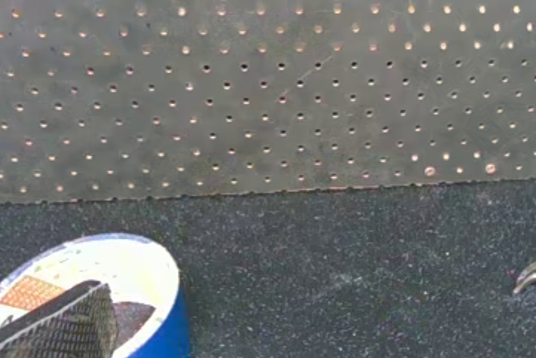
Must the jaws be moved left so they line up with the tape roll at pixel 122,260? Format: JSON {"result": true}
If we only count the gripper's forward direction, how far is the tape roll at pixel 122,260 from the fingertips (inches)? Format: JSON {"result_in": 5.2}
